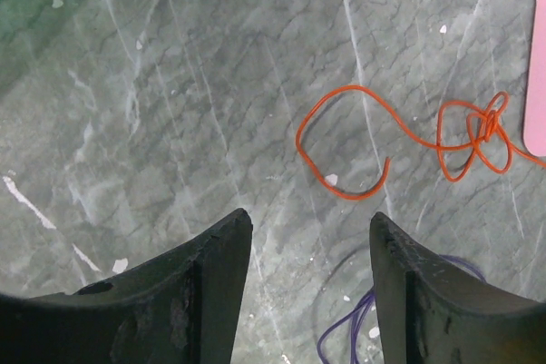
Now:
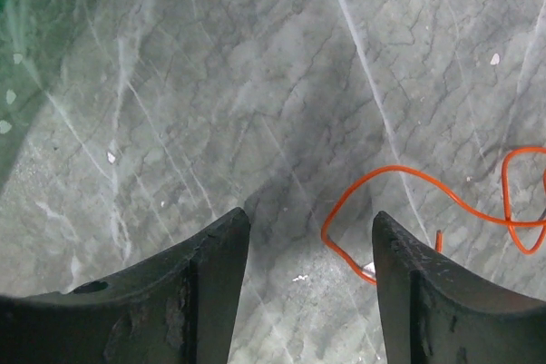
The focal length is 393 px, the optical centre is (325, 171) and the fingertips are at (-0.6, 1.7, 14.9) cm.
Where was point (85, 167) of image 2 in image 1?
[116, 49]
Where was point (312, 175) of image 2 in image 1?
[295, 91]
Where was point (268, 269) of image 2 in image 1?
[248, 164]
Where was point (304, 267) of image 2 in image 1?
[277, 168]
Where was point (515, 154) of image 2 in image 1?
[451, 106]
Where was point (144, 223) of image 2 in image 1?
[154, 106]
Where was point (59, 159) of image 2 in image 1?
[96, 38]
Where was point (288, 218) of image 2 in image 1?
[272, 123]
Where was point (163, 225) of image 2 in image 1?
[169, 110]
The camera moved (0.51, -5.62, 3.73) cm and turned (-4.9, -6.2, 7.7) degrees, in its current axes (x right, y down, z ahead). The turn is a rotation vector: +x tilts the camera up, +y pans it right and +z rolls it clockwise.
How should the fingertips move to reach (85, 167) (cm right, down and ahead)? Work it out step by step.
Same point in image 1: (116, 49)
Lens distortion: small
Without the rotation = (116, 49) rotated by (4.9, 6.2, -7.7) degrees = (147, 45)
Parallax in y = 45 - 167 = -122 px
Pixels from centre = 45 - 171 = -126 px
Depth = (focal length · move down - pixels from centre · move ahead) / parallax = (393 · (-5.62) - (-126) · 3.73) / (-122) = (-2208.66 - (-469.98)) / (-122) = -1738.68 / (-122) = 14.3 cm
Right of the camera = (x - centre x) · depth / focal length = (85 - 325) · 14.3 / 393 = -8.7 cm
Down from the camera = (y - centre y) · depth / focal length = (167 - 171) · 14.3 / 393 = -0.1 cm
From the fingertips = (right, down, depth) - fingertips = (-8.7, -0.1, 14.3) - (-0.6, 1.7, 14.9) = (-8.1, -1.8, -0.6) cm
Between the fingers? no
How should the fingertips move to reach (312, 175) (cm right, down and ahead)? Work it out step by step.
Same point in image 1: (295, 91)
Lens distortion: small
Without the rotation = (295, 91) rotated by (4.9, 6.2, -7.7) degrees = (324, 58)
Parallax in y = 58 - 175 = -117 px
Pixels from centre = 58 - 171 = -113 px
Depth = (focal length · move down - pixels from centre · move ahead) / parallax = (393 · (-5.62) - (-113) · 3.73) / (-117) = (-2208.66 - (-421.49)) / (-117) = -1787.17 / (-117) = 15.3 cm
Right of the camera = (x - centre x) · depth / focal length = (312 - 325) · 15.3 / 393 = -0.5 cm
Down from the camera = (y - centre y) · depth / focal length = (175 - 171) · 15.3 / 393 = 0.2 cm
From the fingertips = (right, down, depth) - fingertips = (-0.5, 0.2, 15.3) - (-0.6, 1.7, 14.9) = (0.1, -1.5, 0.4) cm
Between the fingers? maybe
